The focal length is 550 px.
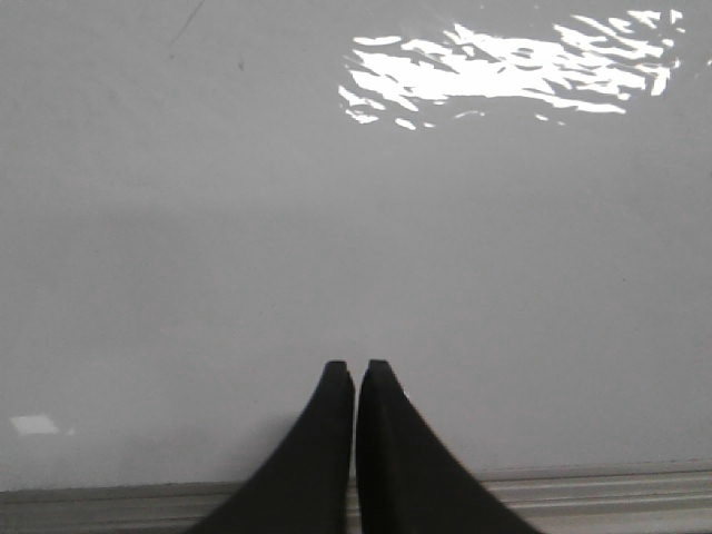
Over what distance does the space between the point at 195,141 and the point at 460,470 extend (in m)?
0.12

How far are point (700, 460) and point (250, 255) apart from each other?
13.1cm

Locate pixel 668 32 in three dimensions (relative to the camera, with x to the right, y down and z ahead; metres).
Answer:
(0.092, -0.063, 0.163)

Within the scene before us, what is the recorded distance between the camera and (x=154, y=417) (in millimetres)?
144

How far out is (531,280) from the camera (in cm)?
15.2

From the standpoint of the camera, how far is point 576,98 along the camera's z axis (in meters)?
0.16

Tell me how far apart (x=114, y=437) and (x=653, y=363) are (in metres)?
0.14

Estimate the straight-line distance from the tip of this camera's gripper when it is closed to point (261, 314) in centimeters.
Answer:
4.3

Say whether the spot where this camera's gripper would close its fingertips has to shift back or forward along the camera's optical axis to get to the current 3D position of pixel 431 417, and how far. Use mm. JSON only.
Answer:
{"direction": "forward", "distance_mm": 29}

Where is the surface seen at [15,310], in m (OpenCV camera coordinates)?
(-0.091, 0.018, 0.147)

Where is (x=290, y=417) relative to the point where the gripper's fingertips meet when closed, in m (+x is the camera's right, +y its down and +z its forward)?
(-0.017, 0.012, 0.028)

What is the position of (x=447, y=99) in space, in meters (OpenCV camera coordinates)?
(0.026, -0.042, 0.159)

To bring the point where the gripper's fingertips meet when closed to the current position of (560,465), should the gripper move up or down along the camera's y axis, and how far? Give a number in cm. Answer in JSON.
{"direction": "down", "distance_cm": 2.4}

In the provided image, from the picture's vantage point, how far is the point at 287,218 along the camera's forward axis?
15.3cm

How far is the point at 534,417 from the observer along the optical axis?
0.479 ft

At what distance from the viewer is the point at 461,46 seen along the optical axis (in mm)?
161

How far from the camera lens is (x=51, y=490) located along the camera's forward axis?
0.14 meters

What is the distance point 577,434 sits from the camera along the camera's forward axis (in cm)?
14.6

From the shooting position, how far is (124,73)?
6.17 inches

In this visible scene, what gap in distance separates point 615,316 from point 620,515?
5.1 cm

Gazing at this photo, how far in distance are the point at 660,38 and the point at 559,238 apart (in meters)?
0.07
